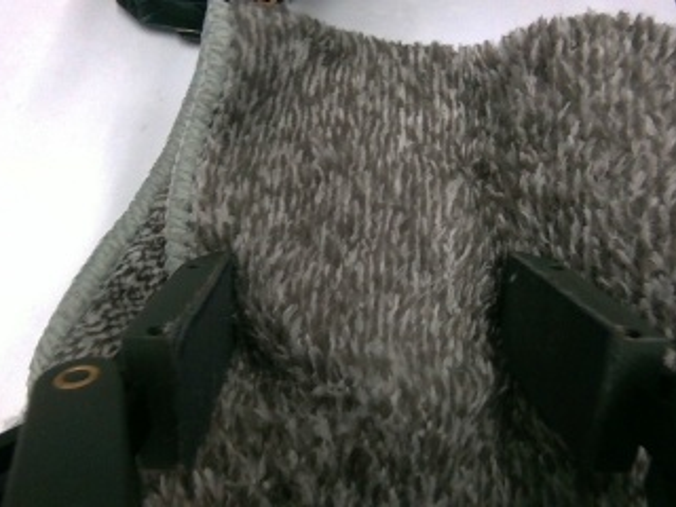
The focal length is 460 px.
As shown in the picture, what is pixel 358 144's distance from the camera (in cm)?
10.2

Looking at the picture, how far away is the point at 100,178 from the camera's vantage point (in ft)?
0.422

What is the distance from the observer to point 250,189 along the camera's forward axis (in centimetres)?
9.5

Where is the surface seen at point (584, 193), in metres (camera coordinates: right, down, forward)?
(0.047, -0.012, 0.089)

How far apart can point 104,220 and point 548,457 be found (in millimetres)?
118

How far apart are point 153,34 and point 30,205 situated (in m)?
0.069

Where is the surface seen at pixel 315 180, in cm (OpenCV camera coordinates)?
(-0.5, -1.6, 9.8)

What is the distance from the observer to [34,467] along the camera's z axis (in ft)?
0.150

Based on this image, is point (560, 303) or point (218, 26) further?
point (218, 26)

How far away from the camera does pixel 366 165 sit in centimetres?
10.1

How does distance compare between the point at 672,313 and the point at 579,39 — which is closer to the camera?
the point at 672,313

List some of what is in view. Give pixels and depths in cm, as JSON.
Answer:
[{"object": "cloth", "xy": [387, 212], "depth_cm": 9.7}]

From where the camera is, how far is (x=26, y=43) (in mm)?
149

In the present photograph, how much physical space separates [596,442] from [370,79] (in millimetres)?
87

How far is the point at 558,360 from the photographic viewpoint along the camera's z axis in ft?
0.246

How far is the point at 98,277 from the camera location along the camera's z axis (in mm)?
90
